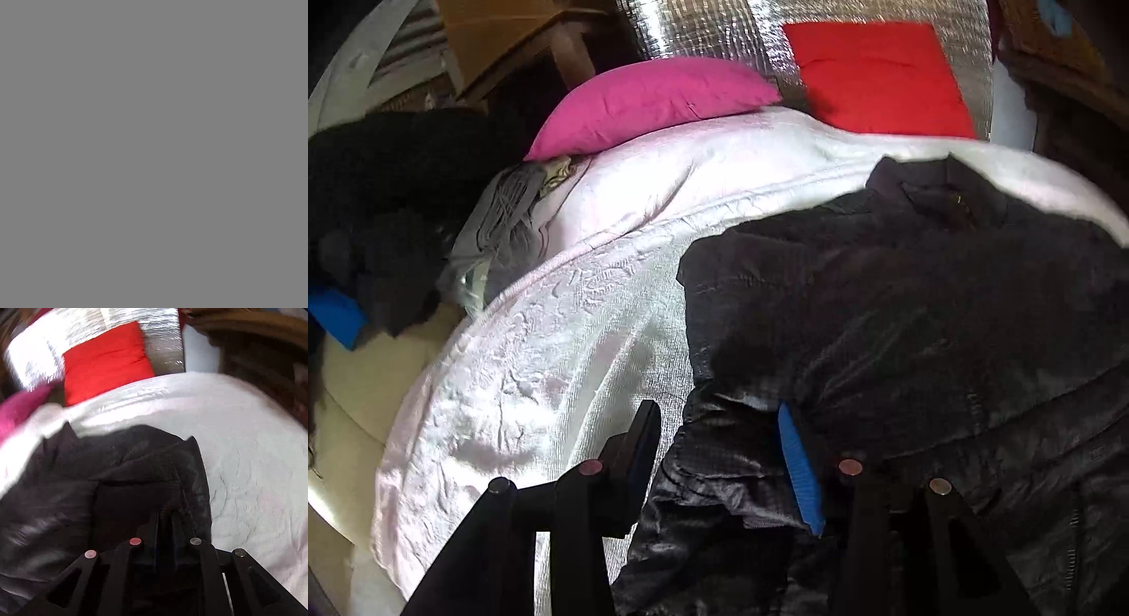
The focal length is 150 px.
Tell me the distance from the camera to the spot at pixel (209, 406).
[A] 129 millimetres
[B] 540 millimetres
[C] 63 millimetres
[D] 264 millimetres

[D]

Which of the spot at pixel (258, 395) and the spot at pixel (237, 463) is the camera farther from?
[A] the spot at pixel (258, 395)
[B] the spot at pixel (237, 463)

[A]

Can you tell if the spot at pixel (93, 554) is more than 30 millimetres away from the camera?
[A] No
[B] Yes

[B]

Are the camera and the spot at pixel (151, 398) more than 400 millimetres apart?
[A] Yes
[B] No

[B]

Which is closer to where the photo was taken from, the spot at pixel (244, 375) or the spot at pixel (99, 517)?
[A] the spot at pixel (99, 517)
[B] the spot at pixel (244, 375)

[A]

